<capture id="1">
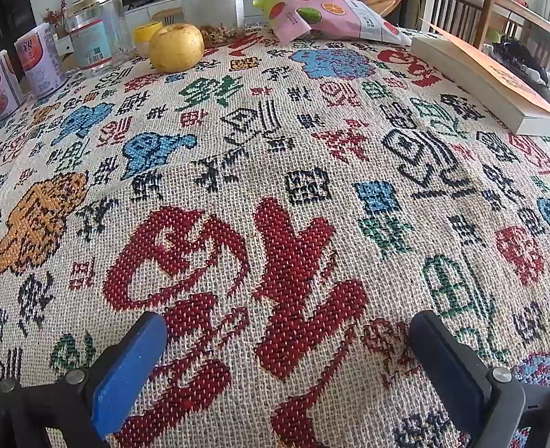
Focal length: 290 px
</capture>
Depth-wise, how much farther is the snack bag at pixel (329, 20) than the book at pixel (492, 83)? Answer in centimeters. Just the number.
8.4
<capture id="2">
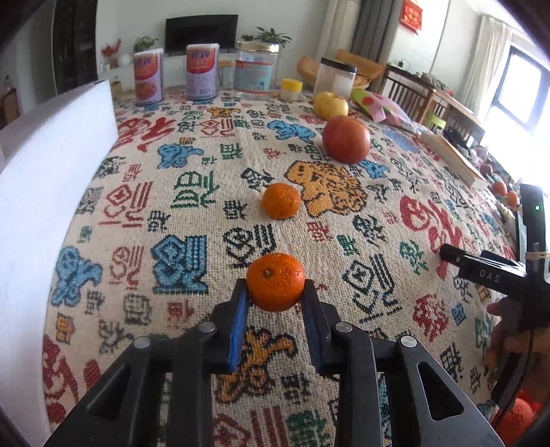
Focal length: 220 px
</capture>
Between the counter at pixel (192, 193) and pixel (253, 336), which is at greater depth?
counter at pixel (192, 193)
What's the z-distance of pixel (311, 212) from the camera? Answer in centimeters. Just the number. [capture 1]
14.4
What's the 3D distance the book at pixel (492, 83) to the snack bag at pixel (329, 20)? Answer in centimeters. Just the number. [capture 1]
20.7
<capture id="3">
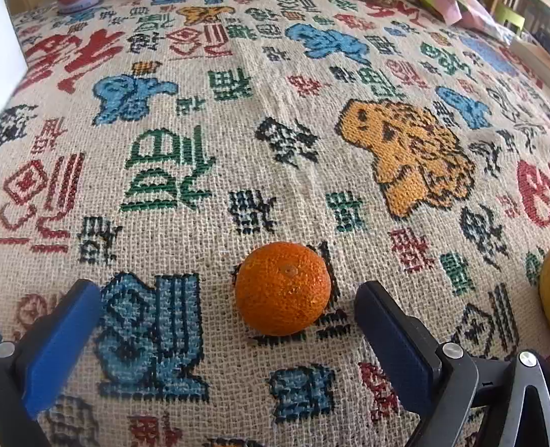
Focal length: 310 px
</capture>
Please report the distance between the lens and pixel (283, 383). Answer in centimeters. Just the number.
10.0
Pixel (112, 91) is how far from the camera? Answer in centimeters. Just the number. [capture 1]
26.7
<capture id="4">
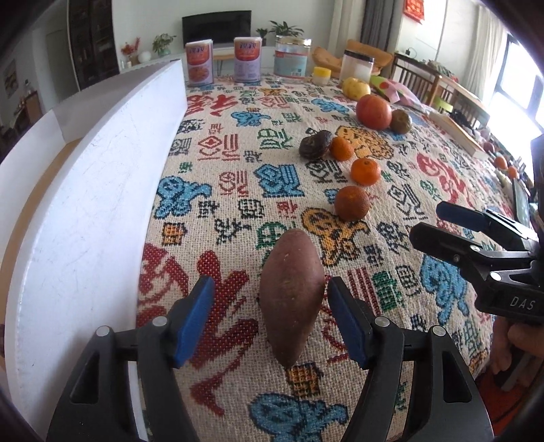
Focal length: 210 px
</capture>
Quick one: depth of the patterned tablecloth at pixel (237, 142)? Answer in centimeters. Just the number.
24.7
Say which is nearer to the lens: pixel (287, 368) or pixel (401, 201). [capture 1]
pixel (287, 368)
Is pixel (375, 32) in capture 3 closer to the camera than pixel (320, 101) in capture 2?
yep
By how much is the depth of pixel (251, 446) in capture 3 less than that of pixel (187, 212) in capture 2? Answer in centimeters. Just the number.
9.2
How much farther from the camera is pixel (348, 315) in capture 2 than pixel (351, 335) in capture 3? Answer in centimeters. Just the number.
2.6
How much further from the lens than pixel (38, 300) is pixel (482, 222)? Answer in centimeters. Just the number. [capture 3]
5.0
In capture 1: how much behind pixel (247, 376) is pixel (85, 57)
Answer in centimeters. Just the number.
19.4
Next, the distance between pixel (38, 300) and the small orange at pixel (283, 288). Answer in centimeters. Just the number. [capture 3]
10.0
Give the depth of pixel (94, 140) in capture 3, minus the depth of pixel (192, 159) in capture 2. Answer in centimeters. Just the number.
-8.1
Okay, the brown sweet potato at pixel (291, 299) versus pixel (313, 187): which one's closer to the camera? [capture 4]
brown sweet potato at pixel (291, 299)
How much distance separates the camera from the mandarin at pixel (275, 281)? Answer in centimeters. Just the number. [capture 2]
10.4
